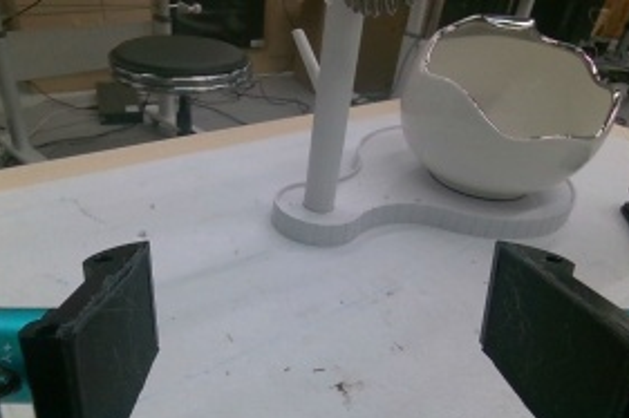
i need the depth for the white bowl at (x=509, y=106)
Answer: Estimated at 37.0cm.
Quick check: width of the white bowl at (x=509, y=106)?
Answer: About 12.2cm across.
